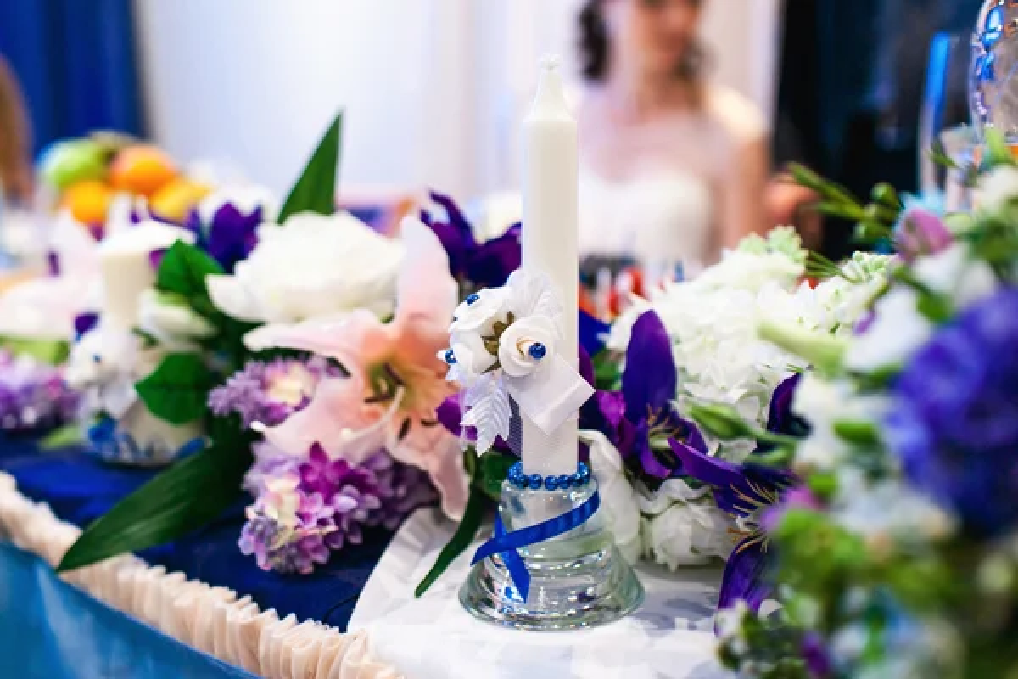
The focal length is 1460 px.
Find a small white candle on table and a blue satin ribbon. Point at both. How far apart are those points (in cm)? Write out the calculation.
Small white candle on table: pixel (552, 243), depth: about 58.0 cm
Blue satin ribbon: pixel (531, 538), depth: about 57.6 cm
Difference across the image: about 11.7 cm
Depth difference = 58.0 - 57.6 = 0.4 cm
Straight-line distance = sqrt(difference across the image^2 + depth difference^2) = sqrt(11.7^2 + 0.4^2) = 11.7 cm
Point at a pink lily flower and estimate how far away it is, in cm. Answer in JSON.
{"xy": [384, 374], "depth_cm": 67.5}
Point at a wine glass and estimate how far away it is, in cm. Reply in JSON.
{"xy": [945, 114], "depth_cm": 80.3}
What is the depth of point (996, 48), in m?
0.655
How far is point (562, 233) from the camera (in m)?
0.580
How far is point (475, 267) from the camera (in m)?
0.680
